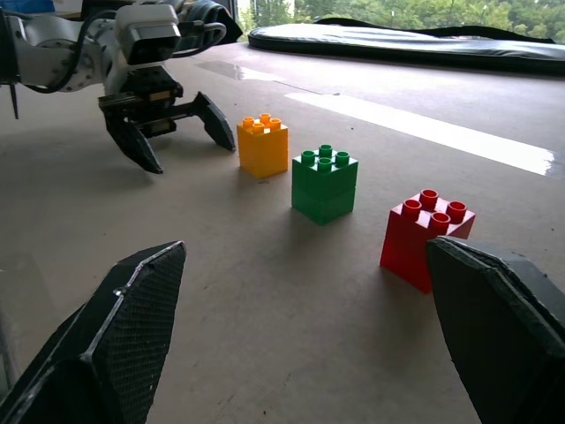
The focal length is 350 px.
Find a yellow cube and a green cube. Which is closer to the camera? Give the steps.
Yellow cube: pixel (262, 147), depth ≈ 27.7 cm
Green cube: pixel (324, 185), depth ≈ 21.7 cm
Depths: 21.7 < 27.7
Closer: green cube
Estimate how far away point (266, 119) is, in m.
0.281
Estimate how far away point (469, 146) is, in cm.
33.0
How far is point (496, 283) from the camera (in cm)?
6.6
